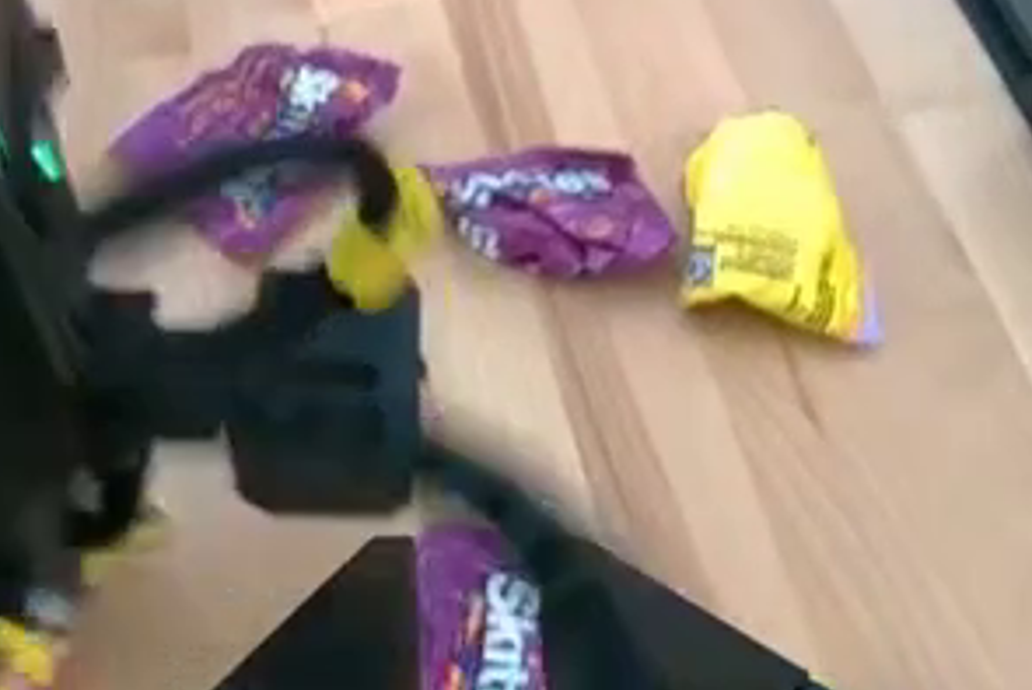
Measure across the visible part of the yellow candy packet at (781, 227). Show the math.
Real size ≈ 6.4 cm
Opposite edges: (779, 318), (785, 115)
Size in the image = sqrt((785 - 779)^2 + (318 - 115)^2) = 203 px
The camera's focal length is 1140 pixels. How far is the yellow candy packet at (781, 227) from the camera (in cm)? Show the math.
Depth = focal length * real size / size in the image = 1140 * 6.4 / 203 = 35.9 cm
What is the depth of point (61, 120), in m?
0.399
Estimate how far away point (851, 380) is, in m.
0.343
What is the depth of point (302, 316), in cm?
21.6
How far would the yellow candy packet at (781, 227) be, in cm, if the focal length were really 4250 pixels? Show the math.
Depth = focal length * real size / size in the image = 4250 * 6.4 / 203 = 134.0 cm
